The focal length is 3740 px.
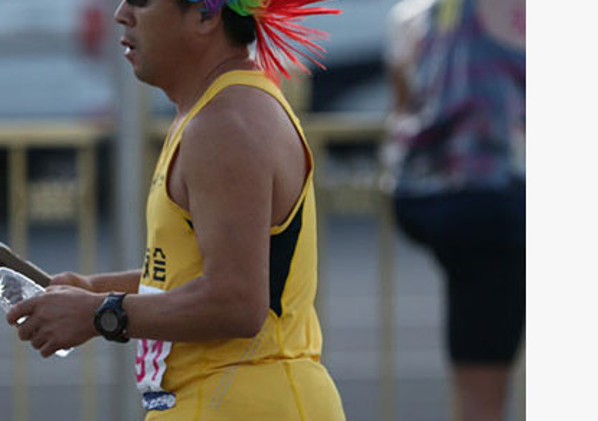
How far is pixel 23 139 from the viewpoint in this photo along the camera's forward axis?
13.0 metres

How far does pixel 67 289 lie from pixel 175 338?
0.93ft

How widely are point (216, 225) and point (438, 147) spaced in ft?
14.8

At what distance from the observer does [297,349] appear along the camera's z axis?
667 cm

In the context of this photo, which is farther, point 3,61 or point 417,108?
point 3,61

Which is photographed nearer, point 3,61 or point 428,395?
point 428,395

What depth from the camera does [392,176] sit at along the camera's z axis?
1108cm

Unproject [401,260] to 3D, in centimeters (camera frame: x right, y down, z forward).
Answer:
(79, 38, 2868)

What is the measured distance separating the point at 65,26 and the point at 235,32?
28.4 m

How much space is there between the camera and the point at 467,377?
35.2 feet

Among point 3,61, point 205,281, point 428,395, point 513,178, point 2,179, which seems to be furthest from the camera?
point 3,61

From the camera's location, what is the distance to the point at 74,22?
1375 inches

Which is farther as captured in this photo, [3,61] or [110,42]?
[3,61]

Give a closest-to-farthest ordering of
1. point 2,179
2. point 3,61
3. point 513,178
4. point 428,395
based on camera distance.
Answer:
point 513,178
point 2,179
point 428,395
point 3,61

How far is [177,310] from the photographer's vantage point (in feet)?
20.8

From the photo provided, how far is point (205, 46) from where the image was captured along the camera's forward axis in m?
6.64

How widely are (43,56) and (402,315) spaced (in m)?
11.8

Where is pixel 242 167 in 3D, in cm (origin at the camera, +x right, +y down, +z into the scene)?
(-9, -7, 630)

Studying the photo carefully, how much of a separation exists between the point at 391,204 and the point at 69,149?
1612 millimetres

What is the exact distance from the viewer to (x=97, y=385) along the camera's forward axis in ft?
62.6

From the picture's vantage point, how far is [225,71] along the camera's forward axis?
21.8ft

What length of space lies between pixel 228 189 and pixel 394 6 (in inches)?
1217

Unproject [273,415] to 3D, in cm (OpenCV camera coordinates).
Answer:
(-5, 36, 656)
